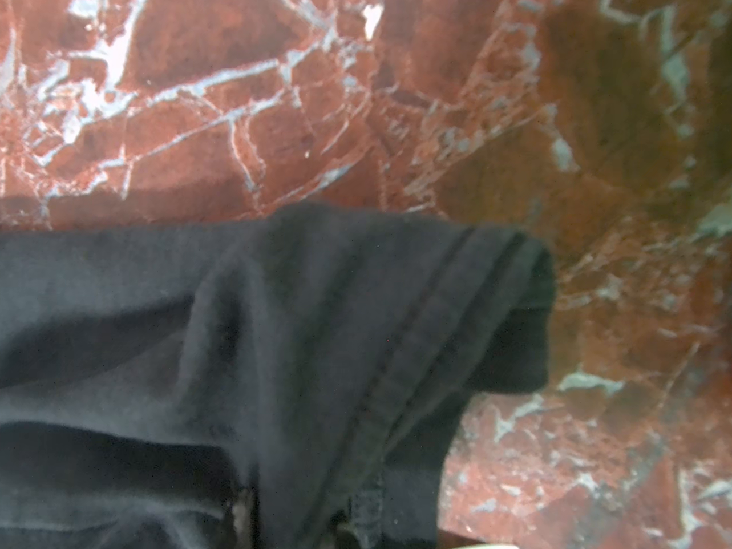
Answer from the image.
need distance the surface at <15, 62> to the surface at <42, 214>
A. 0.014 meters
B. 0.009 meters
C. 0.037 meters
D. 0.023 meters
C. 0.037 meters
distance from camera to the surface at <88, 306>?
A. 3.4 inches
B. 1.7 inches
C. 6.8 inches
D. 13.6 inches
A. 3.4 inches
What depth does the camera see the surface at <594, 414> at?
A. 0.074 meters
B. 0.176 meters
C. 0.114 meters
C. 0.114 meters
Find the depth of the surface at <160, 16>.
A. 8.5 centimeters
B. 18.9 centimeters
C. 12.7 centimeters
A. 8.5 centimeters
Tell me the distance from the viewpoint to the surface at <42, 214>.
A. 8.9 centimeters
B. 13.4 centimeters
A. 8.9 centimeters
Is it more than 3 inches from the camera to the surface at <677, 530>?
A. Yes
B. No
A. Yes
